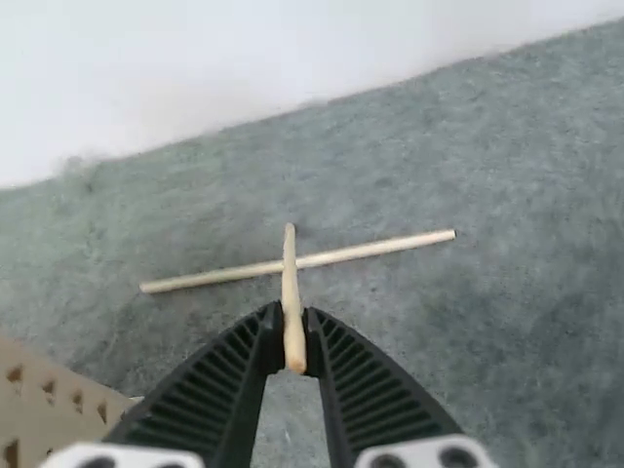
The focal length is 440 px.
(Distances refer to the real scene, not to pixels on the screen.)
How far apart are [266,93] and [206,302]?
0.541ft

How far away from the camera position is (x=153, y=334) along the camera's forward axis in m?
0.279

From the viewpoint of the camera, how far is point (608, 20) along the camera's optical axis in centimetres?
29.2

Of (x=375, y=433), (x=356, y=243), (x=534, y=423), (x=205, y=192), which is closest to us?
(x=375, y=433)

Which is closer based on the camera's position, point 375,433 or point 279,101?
point 375,433

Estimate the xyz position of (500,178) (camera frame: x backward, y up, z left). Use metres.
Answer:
(-0.255, 0.029, -0.111)

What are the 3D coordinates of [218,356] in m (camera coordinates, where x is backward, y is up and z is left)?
(-0.100, -0.029, 0.020)

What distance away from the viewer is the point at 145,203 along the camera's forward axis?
0.343m

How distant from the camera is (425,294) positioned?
0.237 metres

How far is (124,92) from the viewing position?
1.086ft

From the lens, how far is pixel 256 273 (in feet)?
0.904

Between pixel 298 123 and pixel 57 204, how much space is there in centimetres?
22.2

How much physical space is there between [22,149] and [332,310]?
0.301m

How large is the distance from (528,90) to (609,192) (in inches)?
3.33

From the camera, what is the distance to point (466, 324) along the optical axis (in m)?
0.223

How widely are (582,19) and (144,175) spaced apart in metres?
0.338

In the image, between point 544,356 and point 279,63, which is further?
point 279,63

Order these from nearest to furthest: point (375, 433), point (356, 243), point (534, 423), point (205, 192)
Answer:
point (375, 433) → point (534, 423) → point (356, 243) → point (205, 192)

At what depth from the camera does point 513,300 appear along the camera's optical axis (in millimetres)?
221

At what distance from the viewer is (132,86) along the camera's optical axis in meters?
0.327

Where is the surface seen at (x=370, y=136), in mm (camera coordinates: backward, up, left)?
(-300, 63, -42)

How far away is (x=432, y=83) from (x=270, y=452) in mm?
250
